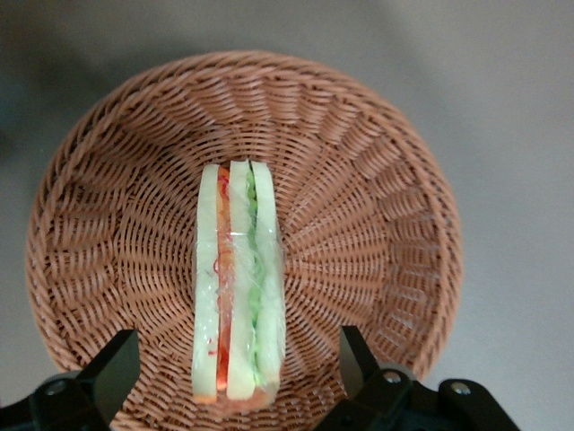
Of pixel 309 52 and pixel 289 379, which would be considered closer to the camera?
pixel 309 52

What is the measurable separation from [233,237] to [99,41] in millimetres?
185

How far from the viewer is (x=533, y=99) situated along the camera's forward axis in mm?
281

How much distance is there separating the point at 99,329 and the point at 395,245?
236 millimetres

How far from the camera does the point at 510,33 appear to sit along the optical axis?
27.2cm

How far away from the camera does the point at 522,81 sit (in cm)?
27.8

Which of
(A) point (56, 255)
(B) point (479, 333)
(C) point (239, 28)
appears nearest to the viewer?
(A) point (56, 255)

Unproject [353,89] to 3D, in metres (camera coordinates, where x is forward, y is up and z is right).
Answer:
(0.220, 0.083, 0.041)

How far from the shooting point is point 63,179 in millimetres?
219

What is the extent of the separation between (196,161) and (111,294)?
12.5 cm

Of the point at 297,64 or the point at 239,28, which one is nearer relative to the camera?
the point at 297,64

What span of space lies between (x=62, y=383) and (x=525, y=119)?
34.4 centimetres

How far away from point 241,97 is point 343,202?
0.11 metres

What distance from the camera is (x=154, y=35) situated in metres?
0.26

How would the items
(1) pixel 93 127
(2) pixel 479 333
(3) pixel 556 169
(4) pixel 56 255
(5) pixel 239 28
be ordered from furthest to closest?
1. (2) pixel 479 333
2. (3) pixel 556 169
3. (5) pixel 239 28
4. (4) pixel 56 255
5. (1) pixel 93 127

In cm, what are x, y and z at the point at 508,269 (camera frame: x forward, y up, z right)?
(30.5, -4.4, 19.3)

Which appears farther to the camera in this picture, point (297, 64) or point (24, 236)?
point (24, 236)

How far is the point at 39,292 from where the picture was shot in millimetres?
228

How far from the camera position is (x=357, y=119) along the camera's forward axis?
23.3cm

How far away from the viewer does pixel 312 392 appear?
0.932ft

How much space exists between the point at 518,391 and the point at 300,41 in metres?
0.37

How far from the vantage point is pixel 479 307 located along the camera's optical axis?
0.31m

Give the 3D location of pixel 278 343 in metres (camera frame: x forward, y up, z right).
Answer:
(0.185, -0.066, -0.006)
